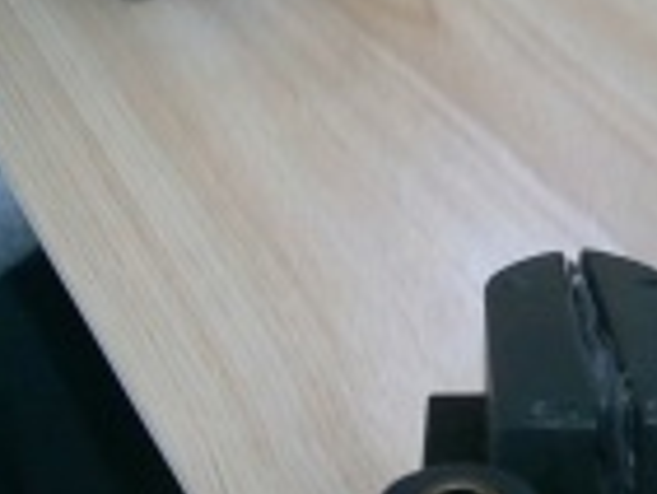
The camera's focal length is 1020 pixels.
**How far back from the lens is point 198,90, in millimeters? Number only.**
241

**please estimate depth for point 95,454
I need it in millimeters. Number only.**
279

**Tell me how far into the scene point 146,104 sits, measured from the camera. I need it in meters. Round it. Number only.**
0.24

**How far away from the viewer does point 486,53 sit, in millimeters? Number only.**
223

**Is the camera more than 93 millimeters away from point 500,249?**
yep

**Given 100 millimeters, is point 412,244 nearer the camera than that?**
nope

